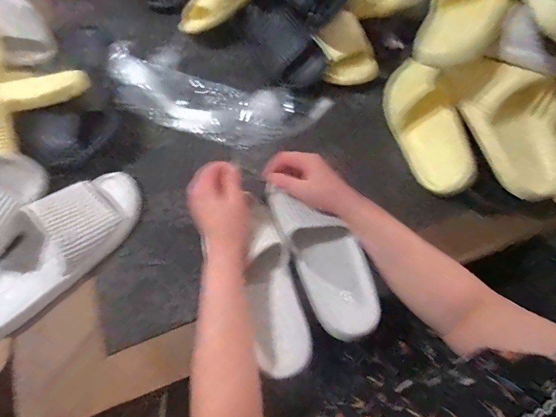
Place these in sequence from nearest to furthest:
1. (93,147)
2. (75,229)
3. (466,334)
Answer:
(466,334) → (75,229) → (93,147)

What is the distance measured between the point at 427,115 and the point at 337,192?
23.2 cm

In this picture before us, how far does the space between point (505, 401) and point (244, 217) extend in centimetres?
32.1

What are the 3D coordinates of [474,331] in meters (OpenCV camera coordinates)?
(0.229, 0.144, 0.404)

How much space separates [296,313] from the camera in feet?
1.472

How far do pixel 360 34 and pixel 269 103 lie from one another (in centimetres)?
21.6

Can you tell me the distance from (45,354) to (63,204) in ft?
0.701

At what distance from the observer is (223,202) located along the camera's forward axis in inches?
17.43

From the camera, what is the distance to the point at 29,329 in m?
0.461

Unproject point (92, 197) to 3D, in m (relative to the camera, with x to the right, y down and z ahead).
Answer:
(-0.282, -0.017, 0.494)

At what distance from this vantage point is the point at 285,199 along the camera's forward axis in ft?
1.616

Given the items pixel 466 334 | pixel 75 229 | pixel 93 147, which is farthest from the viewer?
pixel 93 147

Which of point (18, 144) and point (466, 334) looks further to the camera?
point (18, 144)

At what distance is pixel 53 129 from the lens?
0.519 metres

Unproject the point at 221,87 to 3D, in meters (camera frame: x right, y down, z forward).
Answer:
(-0.111, -0.233, 0.645)

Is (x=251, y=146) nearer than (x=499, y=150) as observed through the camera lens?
No

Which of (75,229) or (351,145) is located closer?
(75,229)

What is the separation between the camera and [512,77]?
0.490 meters

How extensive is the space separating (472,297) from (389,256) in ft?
0.339

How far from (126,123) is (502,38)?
59.4 centimetres

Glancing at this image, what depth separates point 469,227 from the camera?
0.550 meters

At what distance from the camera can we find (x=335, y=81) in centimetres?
64.4

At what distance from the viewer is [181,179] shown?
21.99 inches
